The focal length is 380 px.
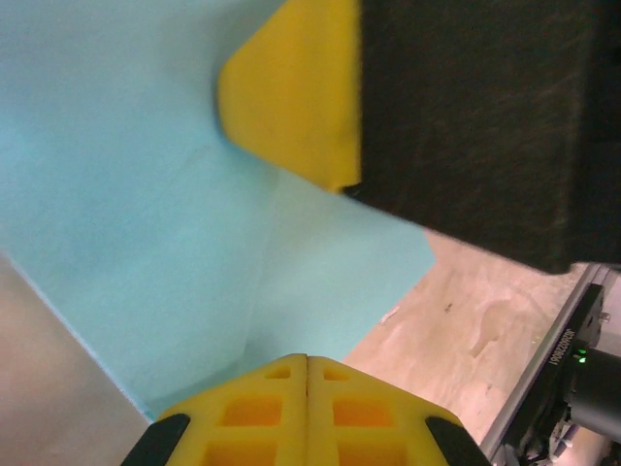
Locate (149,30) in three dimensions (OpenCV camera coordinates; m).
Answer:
(-0.029, -0.039, 0.072)

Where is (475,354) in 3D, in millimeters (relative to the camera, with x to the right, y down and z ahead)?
(91, 63, 200)

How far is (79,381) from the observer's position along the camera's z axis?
73 millimetres

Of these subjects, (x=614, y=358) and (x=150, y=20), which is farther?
(x=614, y=358)

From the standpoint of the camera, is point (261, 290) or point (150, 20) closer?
point (150, 20)

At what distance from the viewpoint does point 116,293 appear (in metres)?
0.07

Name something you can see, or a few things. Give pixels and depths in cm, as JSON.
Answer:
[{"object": "paper", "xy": [146, 243], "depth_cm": 7.7}]

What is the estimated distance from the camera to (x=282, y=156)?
2.61 inches

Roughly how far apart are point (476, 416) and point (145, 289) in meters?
0.21

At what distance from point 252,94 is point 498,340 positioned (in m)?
0.21

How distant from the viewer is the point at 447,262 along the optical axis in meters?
0.16

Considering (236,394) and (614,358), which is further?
(614,358)

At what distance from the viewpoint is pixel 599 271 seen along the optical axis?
369 mm

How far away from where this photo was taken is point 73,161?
67mm

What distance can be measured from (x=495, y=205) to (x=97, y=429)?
0.09 meters

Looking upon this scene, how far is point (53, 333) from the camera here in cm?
6.9

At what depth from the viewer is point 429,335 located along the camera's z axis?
0.533 feet

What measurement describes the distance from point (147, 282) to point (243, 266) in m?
0.02
